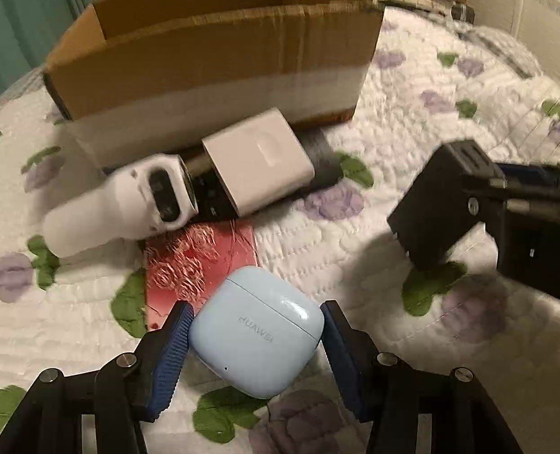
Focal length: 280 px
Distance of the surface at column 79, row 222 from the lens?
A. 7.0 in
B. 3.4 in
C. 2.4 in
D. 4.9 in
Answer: D. 4.9 in
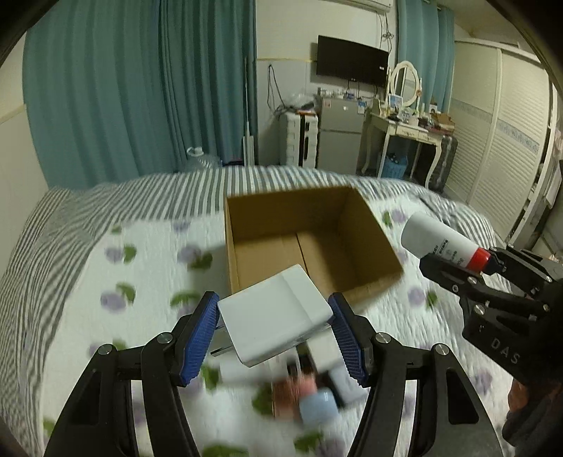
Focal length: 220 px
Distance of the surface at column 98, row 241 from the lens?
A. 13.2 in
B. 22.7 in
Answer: A. 13.2 in
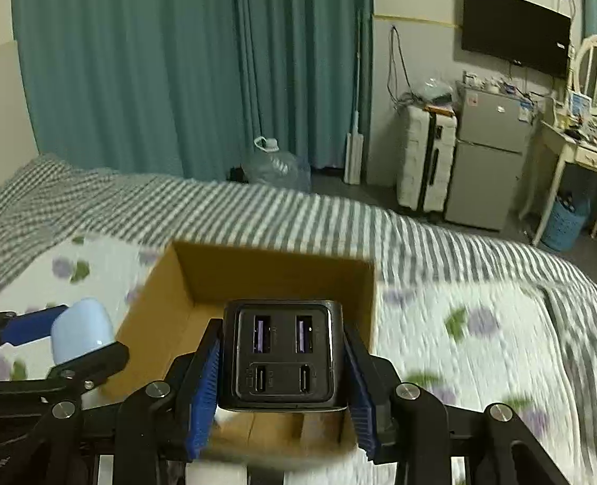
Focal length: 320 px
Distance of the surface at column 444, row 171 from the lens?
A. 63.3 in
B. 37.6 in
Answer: A. 63.3 in
